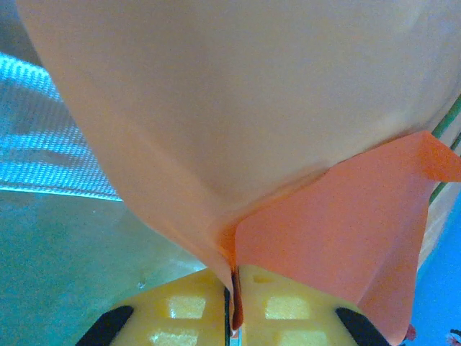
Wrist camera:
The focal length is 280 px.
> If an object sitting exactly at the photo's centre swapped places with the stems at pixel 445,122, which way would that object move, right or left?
right
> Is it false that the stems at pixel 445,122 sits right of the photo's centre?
no
